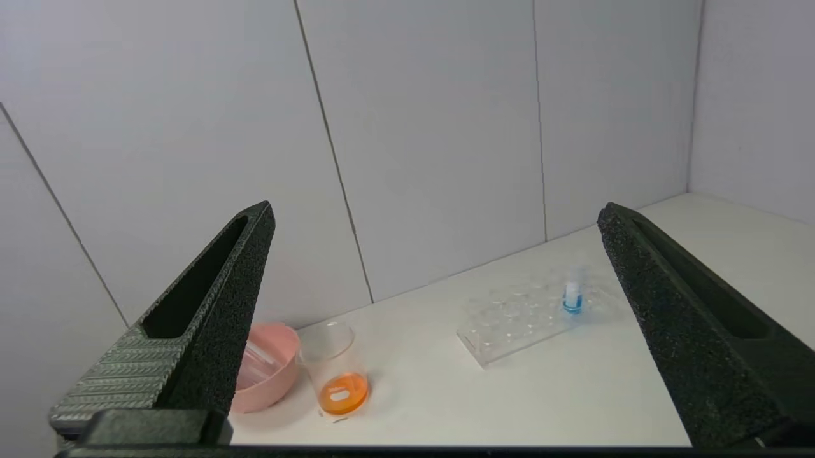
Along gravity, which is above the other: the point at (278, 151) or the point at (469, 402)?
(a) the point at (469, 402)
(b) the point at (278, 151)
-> b
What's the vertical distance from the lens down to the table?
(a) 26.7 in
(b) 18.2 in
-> b
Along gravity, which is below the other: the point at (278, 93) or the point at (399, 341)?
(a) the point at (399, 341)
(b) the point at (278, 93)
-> a
